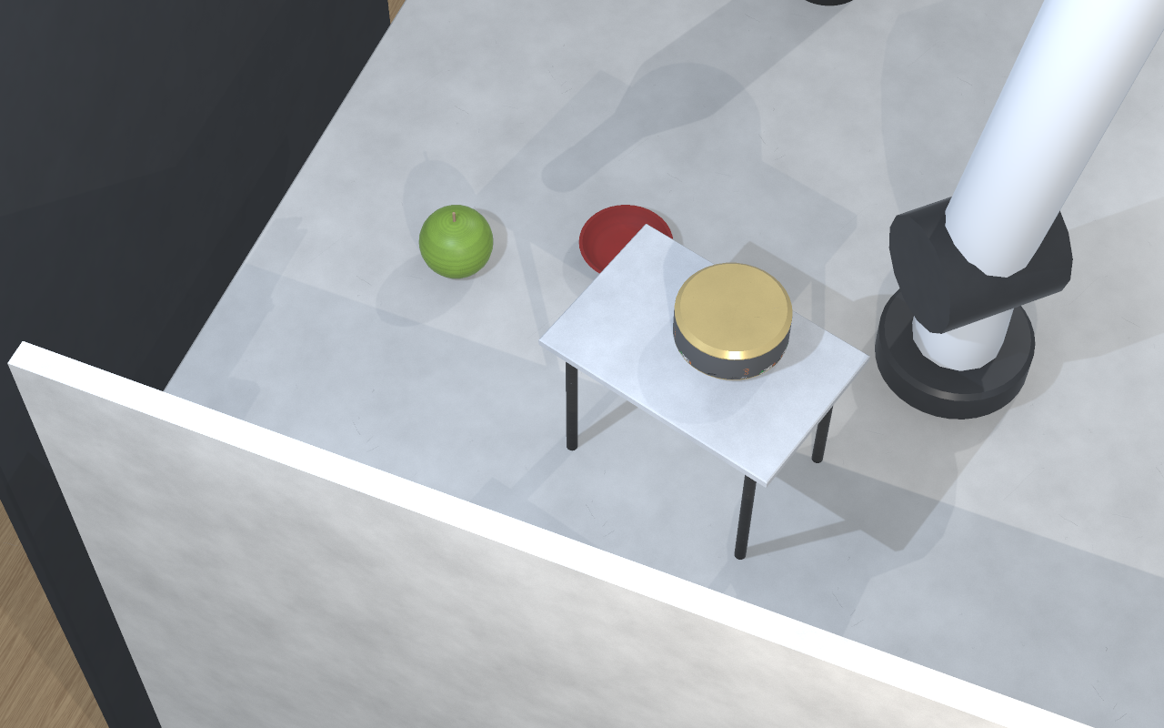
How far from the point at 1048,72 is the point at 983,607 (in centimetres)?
44.9

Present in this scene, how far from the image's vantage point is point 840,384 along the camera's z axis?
4.815 ft

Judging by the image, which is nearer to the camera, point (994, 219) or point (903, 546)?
point (994, 219)

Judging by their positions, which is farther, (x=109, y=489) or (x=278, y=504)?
(x=109, y=489)

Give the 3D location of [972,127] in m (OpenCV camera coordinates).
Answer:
(0.343, -0.207, 1.792)

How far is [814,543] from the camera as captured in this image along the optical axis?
1.56m

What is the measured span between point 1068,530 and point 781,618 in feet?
1.22

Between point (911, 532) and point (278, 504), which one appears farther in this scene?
point (911, 532)

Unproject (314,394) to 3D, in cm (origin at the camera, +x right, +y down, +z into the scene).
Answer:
(-21.5, 2.4, 163.8)

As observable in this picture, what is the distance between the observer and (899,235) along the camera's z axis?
1540 millimetres

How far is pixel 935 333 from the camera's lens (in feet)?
5.20

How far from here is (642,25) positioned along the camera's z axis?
1858 millimetres

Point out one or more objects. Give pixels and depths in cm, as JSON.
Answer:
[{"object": "can", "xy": [732, 321], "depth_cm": 145.5}]

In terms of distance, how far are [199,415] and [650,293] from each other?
13.71 inches

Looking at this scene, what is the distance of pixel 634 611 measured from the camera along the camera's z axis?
4.353ft

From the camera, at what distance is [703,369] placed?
1.46 m

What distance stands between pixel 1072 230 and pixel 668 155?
35.0cm

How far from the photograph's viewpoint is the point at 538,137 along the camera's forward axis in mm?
1785
